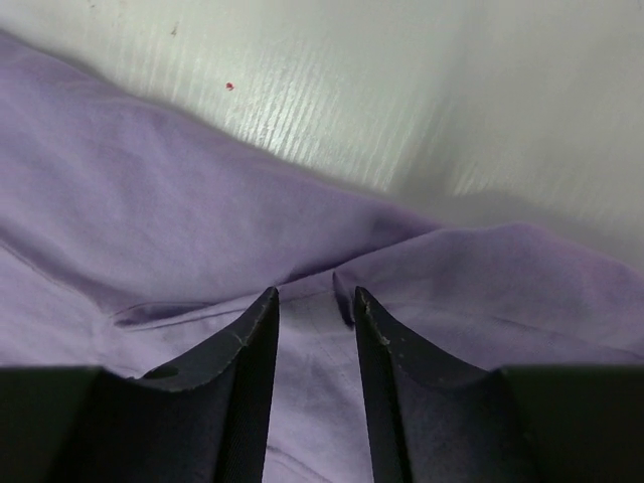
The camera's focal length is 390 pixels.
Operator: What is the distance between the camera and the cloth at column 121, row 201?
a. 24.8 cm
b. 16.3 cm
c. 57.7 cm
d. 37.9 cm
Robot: b. 16.3 cm
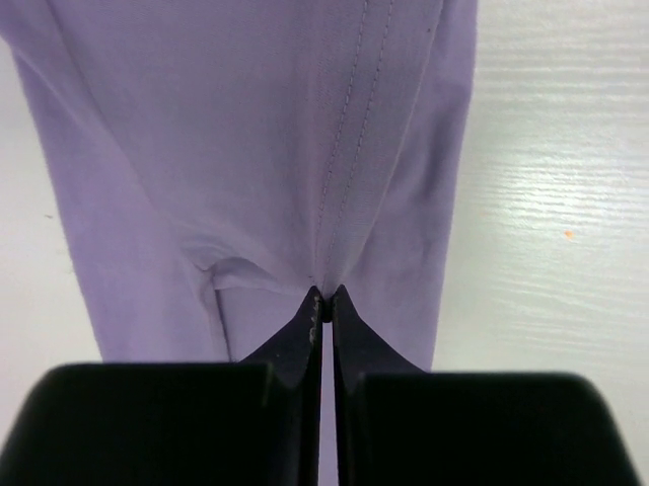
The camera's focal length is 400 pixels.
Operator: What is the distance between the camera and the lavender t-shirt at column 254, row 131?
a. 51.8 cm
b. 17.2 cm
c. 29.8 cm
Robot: b. 17.2 cm
